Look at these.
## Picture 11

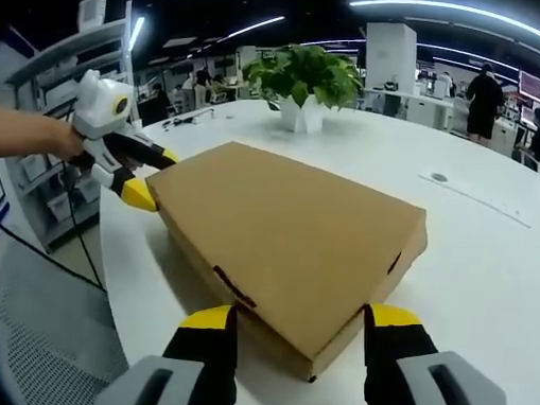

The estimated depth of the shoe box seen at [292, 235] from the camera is 0.143m.
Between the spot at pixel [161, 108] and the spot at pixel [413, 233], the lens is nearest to the spot at pixel [413, 233].
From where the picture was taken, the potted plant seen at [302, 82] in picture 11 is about 0.534m away.
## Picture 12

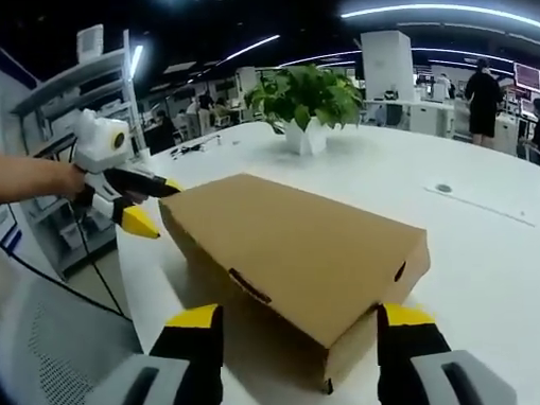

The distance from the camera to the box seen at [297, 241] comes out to 0.149m.
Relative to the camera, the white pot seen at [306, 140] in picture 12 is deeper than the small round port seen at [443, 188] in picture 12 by 0.311m.
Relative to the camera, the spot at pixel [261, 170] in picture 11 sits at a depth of 0.227m.
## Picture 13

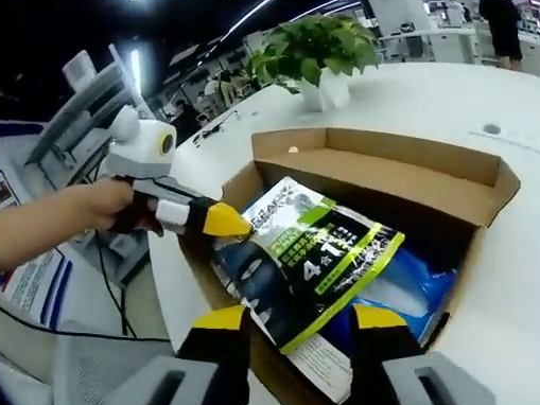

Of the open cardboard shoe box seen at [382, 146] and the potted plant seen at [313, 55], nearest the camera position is the open cardboard shoe box.
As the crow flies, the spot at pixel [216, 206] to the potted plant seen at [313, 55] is 0.472m.
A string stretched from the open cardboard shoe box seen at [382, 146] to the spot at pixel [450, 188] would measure 0.147m.
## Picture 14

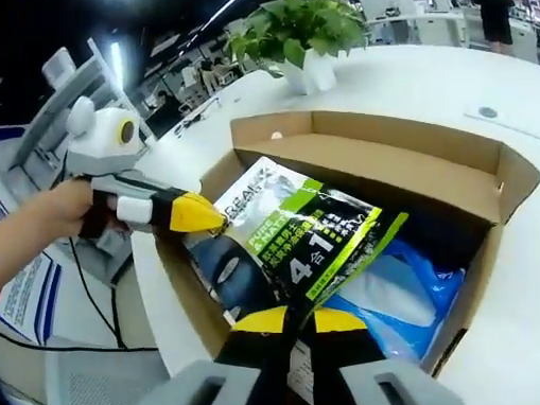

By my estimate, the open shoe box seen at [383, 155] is 0.209m from the camera.
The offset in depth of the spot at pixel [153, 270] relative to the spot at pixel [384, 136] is 0.100m.
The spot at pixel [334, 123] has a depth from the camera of 0.320m.
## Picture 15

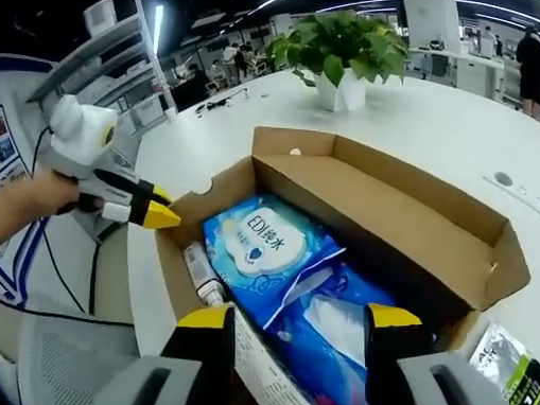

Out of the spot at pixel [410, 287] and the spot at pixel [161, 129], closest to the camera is the spot at pixel [410, 287].
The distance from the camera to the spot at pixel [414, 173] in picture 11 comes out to 0.411m.
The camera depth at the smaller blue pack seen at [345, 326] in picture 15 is 0.133m.
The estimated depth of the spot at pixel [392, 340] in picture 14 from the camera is 0.093m.
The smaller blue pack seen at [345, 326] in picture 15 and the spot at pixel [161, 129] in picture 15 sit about 1.366m from each other.
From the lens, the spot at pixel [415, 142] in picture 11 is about 0.593m away.
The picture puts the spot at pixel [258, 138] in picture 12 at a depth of 1.135m.
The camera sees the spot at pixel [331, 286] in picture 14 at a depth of 0.113m.
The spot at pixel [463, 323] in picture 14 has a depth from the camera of 0.059m.
